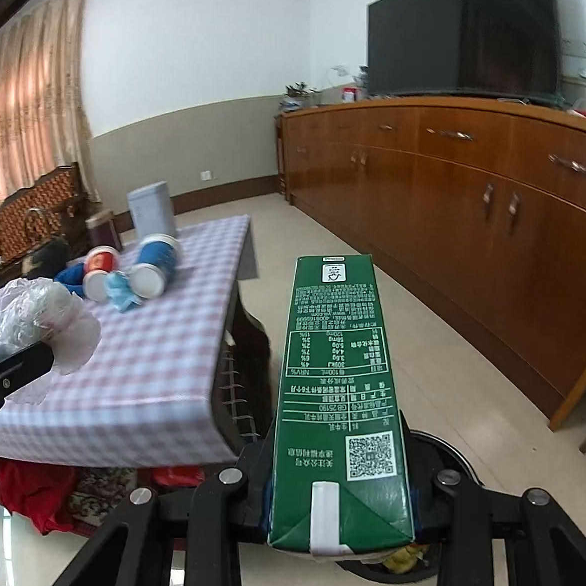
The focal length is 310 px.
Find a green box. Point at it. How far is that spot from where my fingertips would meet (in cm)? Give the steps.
Where the fingertips would meet: pixel (339, 423), depth ≈ 12.9 cm
Green box: pixel (340, 484), depth ≈ 7.5 cm
Ahead = object depth - fingertip depth = 7.5 - 12.9 = -5.4 cm
Right of the fingertips ≈ 0.0 cm
Down from the fingertips ≈ 0.2 cm
Total distance = √(ahead² + right² + down²) = √((-5.4)² + 0.0² + 0.2²) = 5.4 cm
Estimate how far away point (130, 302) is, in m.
0.350
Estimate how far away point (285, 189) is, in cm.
228.6
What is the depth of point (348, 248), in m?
1.582
